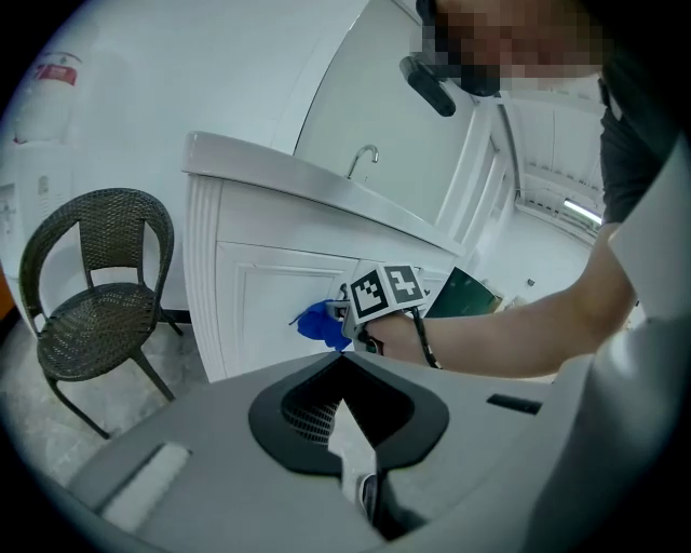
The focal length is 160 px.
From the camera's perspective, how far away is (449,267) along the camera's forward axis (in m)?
0.752

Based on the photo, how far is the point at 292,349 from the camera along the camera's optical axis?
43.3cm

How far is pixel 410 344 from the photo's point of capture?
184mm

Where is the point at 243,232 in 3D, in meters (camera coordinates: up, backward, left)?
(0.067, -0.235, 0.162)

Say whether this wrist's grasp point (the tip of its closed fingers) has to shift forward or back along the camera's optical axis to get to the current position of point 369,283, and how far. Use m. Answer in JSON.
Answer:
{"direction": "forward", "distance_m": 0.096}

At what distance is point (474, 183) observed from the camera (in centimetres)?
137.3

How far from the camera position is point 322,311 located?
1.120 ft

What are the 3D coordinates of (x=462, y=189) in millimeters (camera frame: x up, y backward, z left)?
(912, -1410, -1284)

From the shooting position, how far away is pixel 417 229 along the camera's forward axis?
1.410ft

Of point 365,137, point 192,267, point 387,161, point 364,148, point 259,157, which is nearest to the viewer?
point 259,157

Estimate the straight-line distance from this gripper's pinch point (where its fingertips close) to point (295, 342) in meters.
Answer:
0.374

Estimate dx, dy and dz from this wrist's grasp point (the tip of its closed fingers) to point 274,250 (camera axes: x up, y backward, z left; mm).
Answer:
(96, -168, 132)

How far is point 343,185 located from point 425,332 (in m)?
0.257

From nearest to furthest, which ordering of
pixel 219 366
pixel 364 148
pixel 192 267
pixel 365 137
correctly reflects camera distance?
pixel 192 267 → pixel 219 366 → pixel 364 148 → pixel 365 137

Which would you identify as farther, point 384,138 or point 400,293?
point 384,138

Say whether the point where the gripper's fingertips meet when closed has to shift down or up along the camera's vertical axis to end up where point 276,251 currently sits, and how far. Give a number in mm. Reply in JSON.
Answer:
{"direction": "up", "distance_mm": 95}

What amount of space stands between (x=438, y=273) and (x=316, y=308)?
60.3cm

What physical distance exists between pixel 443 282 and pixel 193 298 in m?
0.958

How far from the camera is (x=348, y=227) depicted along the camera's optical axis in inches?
13.25

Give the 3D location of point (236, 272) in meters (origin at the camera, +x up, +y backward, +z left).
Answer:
(0.002, -0.258, 0.189)

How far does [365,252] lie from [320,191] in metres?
0.196

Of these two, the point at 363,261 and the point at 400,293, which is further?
the point at 363,261

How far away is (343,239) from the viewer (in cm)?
34.6

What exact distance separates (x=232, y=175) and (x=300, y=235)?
0.151m

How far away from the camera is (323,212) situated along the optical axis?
0.956ft

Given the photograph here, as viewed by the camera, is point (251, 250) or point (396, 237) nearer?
point (251, 250)

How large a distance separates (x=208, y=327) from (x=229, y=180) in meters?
0.280
